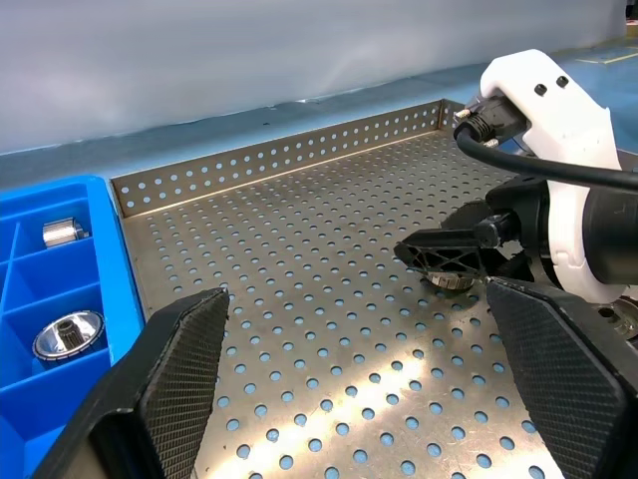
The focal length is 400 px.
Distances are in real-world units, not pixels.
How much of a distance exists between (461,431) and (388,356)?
54mm

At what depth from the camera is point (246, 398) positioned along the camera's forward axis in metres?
0.208

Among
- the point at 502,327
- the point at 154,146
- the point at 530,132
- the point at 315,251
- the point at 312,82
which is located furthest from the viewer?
the point at 312,82

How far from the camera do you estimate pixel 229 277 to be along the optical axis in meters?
0.289

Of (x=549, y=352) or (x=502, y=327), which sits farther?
(x=502, y=327)

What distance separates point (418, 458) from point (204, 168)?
310 mm

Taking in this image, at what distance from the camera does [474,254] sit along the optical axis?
21.8cm

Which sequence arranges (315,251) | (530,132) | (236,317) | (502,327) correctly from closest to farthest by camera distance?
(502,327)
(530,132)
(236,317)
(315,251)

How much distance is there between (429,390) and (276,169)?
0.285 metres

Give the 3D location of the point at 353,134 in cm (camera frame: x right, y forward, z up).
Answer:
(4.0, 45.1, 12.2)

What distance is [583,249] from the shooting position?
16.0cm

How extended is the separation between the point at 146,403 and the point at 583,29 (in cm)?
112.2

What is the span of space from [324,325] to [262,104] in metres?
0.450

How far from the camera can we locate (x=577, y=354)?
6.8 centimetres

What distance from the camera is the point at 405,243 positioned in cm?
26.1

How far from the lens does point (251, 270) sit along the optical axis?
0.295 m

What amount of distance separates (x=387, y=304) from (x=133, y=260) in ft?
0.633

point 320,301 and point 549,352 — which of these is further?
point 320,301

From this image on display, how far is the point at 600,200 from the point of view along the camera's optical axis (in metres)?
0.153

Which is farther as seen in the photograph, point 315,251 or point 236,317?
point 315,251

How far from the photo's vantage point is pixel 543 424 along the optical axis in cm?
7.8

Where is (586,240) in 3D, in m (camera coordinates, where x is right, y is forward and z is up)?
(0.109, 0.158, 0.000)

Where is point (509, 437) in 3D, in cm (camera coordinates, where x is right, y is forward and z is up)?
(9.1, 18.6, -9.4)
